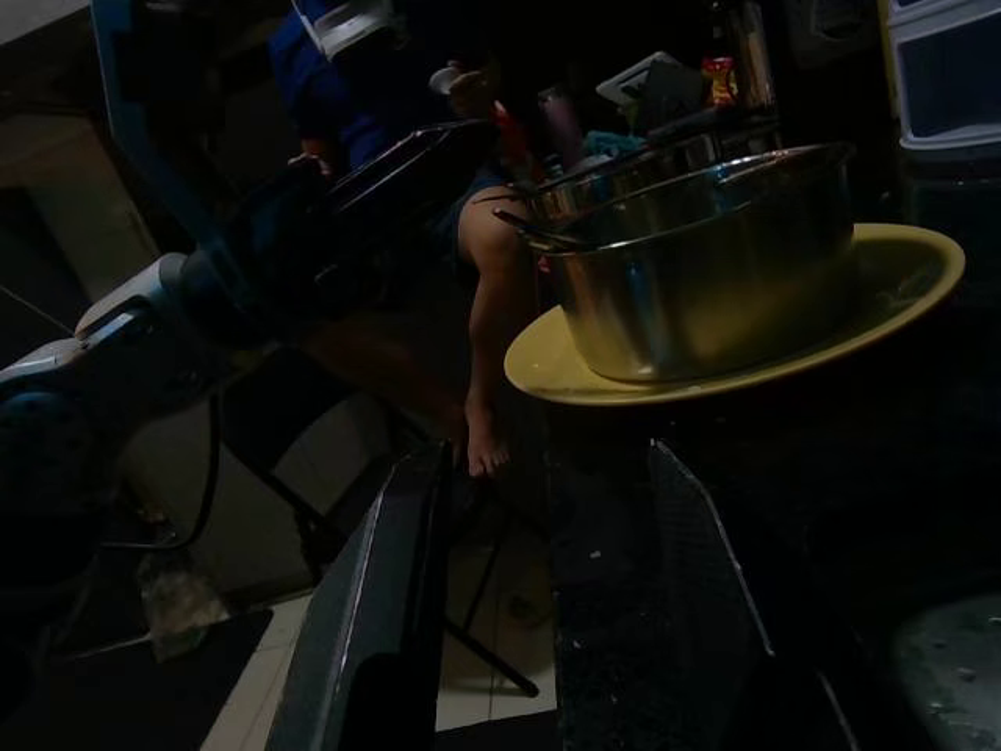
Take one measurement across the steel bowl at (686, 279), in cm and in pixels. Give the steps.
True size ≈ 12.1 cm
Edges: (567, 315), (851, 230)
Apparent size = √((851 - 567)² + (315 - 230)²) = 296 px
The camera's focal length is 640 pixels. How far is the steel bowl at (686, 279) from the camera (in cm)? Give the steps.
Distance = focal length · true size / apparent size = 640 · 12.1 / 296 = 26.2 cm
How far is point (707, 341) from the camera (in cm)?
25.5
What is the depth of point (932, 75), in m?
0.49
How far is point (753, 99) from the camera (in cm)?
81.2
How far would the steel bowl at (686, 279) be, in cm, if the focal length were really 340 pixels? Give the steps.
Distance = focal length · true size / apparent size = 340 · 12.1 / 296 = 13.9 cm
